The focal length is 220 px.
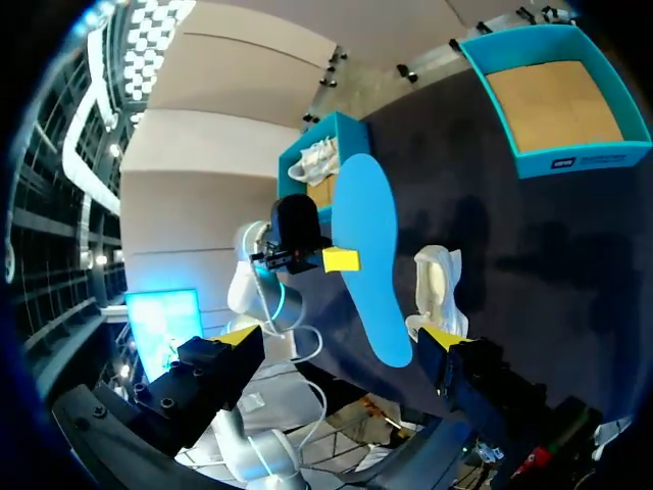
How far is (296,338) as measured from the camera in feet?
3.420

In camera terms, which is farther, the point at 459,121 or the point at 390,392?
the point at 390,392

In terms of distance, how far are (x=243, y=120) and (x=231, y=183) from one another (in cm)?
77.7

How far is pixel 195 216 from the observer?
4.839 ft

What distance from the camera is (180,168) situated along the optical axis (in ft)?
3.894

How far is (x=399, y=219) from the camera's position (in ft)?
1.876

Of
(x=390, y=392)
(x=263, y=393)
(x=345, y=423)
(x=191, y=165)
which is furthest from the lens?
(x=345, y=423)

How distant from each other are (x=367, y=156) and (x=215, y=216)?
1.789 meters

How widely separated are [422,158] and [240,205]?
5.360 ft

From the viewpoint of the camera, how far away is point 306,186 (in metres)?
0.891

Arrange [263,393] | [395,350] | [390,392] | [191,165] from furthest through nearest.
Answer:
[191,165] → [263,393] → [390,392] → [395,350]

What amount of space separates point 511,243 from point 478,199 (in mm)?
126

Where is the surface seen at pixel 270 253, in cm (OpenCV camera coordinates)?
(-10.9, 0.4, 32.3)

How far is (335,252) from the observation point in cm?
23.3

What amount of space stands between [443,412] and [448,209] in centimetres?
58.3

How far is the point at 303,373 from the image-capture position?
1006 millimetres

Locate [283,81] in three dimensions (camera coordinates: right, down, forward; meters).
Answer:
(-0.603, -1.779, 1.671)

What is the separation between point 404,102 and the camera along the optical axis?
51.6 centimetres

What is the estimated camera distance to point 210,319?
1750 mm

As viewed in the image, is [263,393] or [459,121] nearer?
[459,121]

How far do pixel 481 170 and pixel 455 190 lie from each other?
0.082 meters

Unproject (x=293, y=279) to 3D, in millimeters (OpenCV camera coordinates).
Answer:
(-229, 135, 1015)
